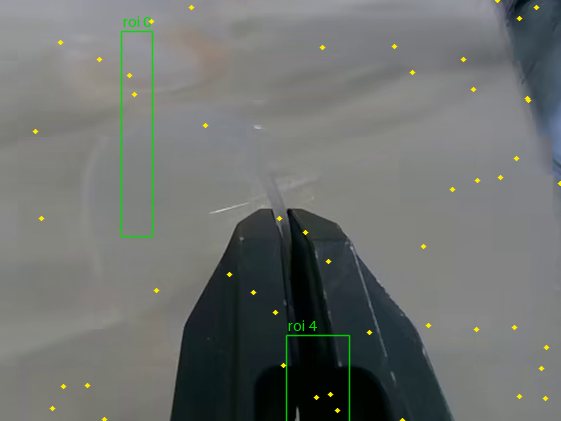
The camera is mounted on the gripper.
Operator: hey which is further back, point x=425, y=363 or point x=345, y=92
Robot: Point x=345, y=92 is further away.
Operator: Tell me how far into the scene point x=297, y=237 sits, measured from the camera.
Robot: Maybe 8.1 centimeters.
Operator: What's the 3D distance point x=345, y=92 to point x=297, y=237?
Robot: I get 19.5 centimeters.
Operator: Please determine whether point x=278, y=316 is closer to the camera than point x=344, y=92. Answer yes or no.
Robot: yes
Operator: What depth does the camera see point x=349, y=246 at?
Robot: 7.8 centimeters or so.
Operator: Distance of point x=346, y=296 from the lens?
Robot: Roughly 6.8 centimeters.
